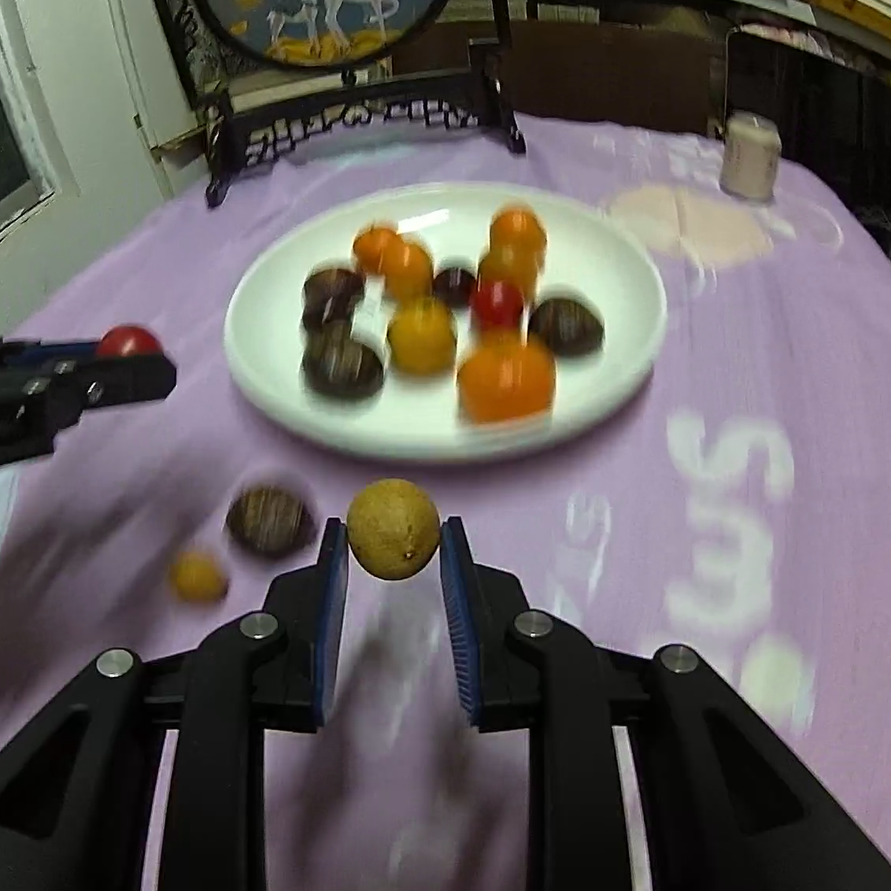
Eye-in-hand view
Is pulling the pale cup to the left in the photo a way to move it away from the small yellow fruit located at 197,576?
no
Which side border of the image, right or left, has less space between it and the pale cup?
right
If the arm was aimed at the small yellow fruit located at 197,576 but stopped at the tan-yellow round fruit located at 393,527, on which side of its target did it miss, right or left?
right
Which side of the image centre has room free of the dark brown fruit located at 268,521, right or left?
right
